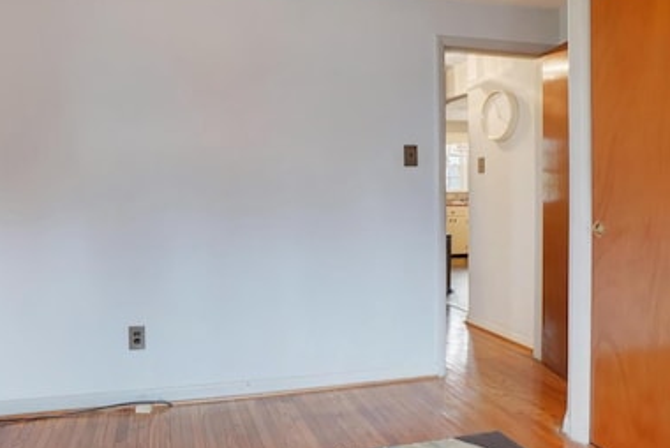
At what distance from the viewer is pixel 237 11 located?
259cm

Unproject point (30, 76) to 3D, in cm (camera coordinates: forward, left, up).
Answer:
(232, 148, 72)

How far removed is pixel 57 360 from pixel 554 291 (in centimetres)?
278

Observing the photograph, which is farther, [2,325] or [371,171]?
[371,171]

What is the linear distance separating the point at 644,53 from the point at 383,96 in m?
1.29

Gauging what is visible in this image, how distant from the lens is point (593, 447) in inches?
90.8

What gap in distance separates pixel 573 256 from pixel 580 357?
43 cm

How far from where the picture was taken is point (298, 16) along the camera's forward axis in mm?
2696

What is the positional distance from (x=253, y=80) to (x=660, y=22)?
180 centimetres

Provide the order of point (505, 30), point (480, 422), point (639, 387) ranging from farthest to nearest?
point (505, 30), point (480, 422), point (639, 387)

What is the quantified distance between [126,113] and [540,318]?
2.77 m

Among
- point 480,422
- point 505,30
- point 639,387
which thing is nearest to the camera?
point 639,387

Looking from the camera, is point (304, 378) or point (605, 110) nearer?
point (605, 110)

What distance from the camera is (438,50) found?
9.70ft

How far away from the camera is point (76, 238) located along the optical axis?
245cm

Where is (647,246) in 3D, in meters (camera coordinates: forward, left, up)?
(2.00, -1.17, -0.07)

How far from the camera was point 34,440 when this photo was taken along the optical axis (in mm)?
2240

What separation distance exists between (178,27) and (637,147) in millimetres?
2152

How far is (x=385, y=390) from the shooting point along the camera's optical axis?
2.89 m

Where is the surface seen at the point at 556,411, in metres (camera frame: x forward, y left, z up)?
(2.64, -1.07, -0.91)

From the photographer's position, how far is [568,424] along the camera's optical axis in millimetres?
2388

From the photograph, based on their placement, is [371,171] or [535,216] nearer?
[371,171]

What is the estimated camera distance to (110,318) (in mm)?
2520
